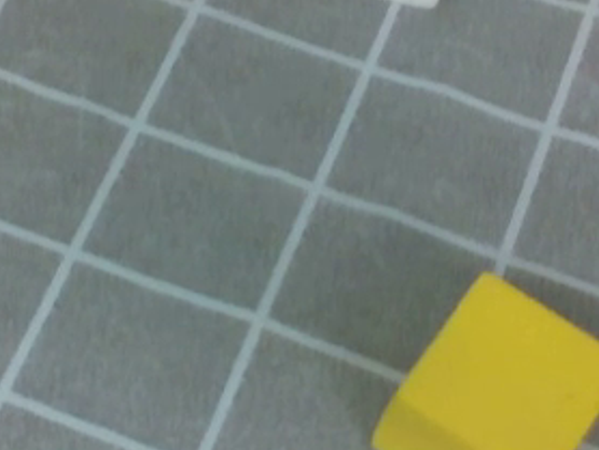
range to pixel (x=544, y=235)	32 cm.
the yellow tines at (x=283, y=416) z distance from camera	No yellow tines visible.
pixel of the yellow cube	(x=500, y=401)
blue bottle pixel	Not visible.
